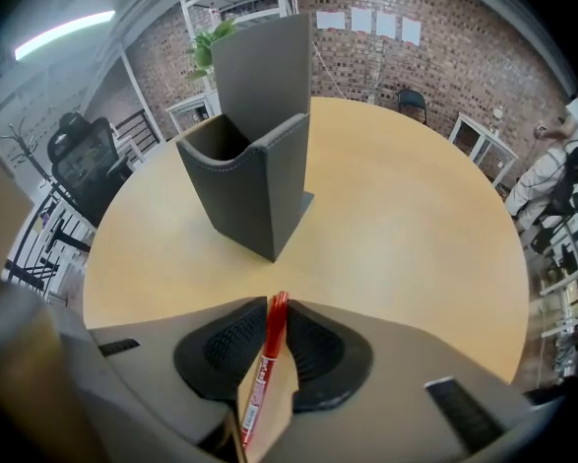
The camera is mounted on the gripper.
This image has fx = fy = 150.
Depth of the holder at (248, 188) from the viewer? Answer in a sentence.
From the viewpoint of this photo, the holder at (248, 188) is 3.2 in away.
Estimate how far from the lens the red marker at (268, 357) is. Answer in a sentence.
From where the picture was taken, the red marker at (268, 357) is about 3.9 in away.
Out of the surface at (181, 145) and the surface at (164, 190), which is closer in? Answer in a sentence.
Between the surface at (164, 190) and the surface at (181, 145), the nearer to the camera turns out to be the surface at (181, 145).
Give the depth of the surface at (299, 336) relative to the camera. Answer in a sentence.
The camera sees the surface at (299, 336) at a depth of 3.4 in.
